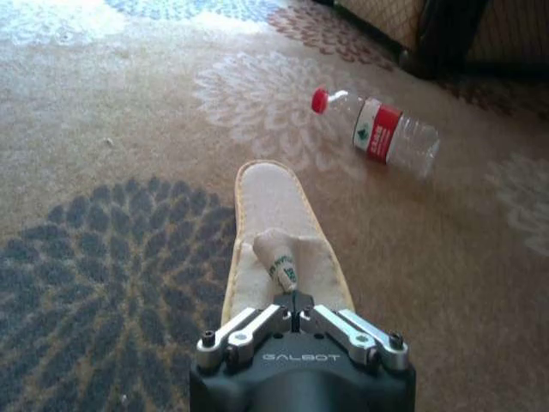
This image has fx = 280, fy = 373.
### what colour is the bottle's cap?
red

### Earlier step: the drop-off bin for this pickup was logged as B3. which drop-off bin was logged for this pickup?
The drop-off bin was logged as B3.

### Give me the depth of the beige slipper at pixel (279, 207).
0.306 m.

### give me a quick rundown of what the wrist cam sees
A black and silver gripper marked GALBOT is over a beige slipper on a patterned carpet, with a crumpled tan paper-like item with green print at its fingertips. A clear plastic bottle with a red cap and a red and white label lies on its side nearby.

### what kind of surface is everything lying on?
a carpet with flower-like patterns

